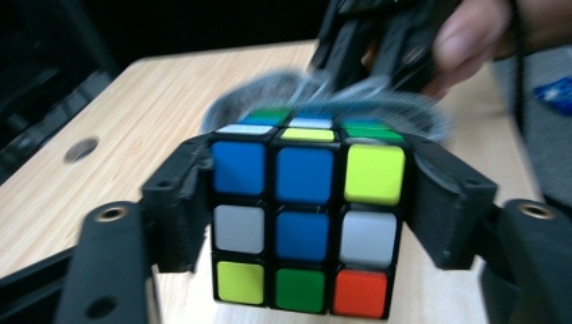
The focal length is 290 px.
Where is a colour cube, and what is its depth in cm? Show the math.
Pixel: (310, 170)
Edge pixels: (213, 199), (400, 224)
Apparent size = √((400 − 213)² + (224 − 199)²) = 189 px
Actual size ≈ 5.5 cm
Depth = focal length × actual size ÷ apparent size = 290 × 5.5 ÷ 189 = 8.4 cm
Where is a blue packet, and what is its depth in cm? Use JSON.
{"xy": [555, 92], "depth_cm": 110.0}
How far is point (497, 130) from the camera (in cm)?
27.1
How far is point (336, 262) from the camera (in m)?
0.088
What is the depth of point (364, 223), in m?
0.085
